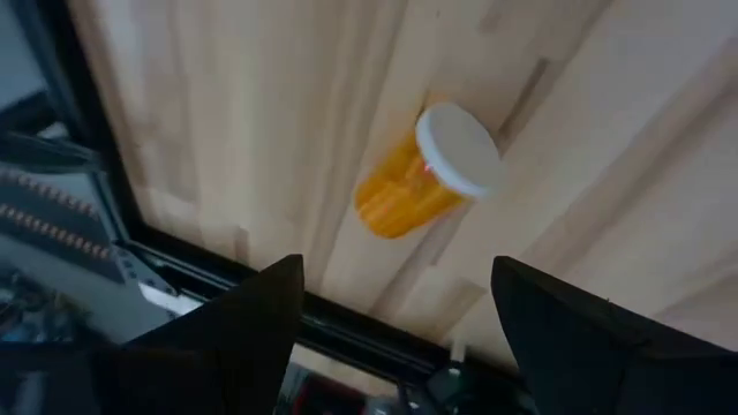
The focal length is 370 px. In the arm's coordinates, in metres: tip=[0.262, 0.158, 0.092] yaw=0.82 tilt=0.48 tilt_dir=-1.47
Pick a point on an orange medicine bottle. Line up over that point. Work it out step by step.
Orange medicine bottle: pixel (439, 172)
Going straight down, the gripper lands at: (445, 164)
Gap right in the picture ≈ -0.001 m
Gap up in the picture ≈ -0.004 m
Picture right, in the arm's axes = (cos(yaw), sin(yaw)) = (cos(0.82), sin(0.82)) = (0.682, 0.731)
Picture up, in the arm's axes = (-sin(yaw), cos(yaw)) = (-0.731, 0.682)
Move = gap right × picture right + gap up × picture up = -0.001 × (0.682, 0.731) + (-0.004) × (-0.731, 0.682) = (0.002, -0.003) m
New position = tip + move = (0.262, 0.158) + (0.002, -0.003) = (0.264, 0.155) m
Length of the move = √(0.002² + (-0.003)²) = 0.004 m
Lined up to begin with (within 0.02 m)? 0.004 < 0.02, so yes
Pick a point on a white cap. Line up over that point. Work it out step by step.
White cap: pixel (457, 148)
Going straight down, the gripper lands at: (445, 164)
Gap right in the picture ≈ 0.004 m
Gap up in the picture ≈ 0.002 m
Picture right, in the arm's axes = (cos(yaw), sin(yaw)) = (cos(0.82), sin(0.82)) = (0.682, 0.731)
Picture up, in the arm's axes = (-sin(yaw), cos(yaw)) = (-0.731, 0.682)
Move = gap right × picture right + gap up × picture up = 0.004 × (0.682, 0.731) + 0.002 × (-0.731, 0.682) = (0.001, 0.004) m
New position = tip + move = (0.262, 0.158) + (0.001, 0.004) = (0.263, 0.162) m
Length of the move = √(0.001² + 0.004²) = 0.004 m
Lined up to begin with (within 0.02 m)? 0.004 < 0.02, so yes
